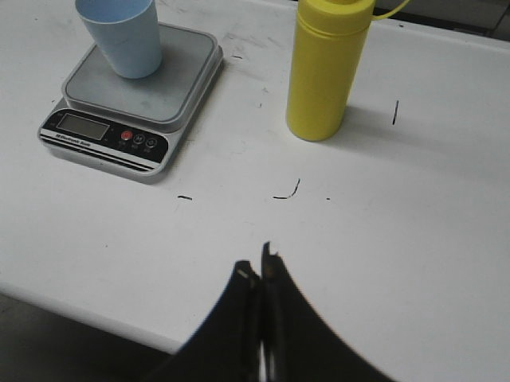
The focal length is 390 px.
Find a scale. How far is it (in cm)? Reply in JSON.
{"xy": [117, 125], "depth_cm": 42.6}
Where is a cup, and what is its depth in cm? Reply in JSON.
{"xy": [123, 27], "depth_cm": 36.6}
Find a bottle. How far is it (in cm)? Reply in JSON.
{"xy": [331, 27], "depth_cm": 30.7}
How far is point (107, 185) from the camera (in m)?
0.414
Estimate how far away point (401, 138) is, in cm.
44.7
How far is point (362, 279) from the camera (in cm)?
36.4
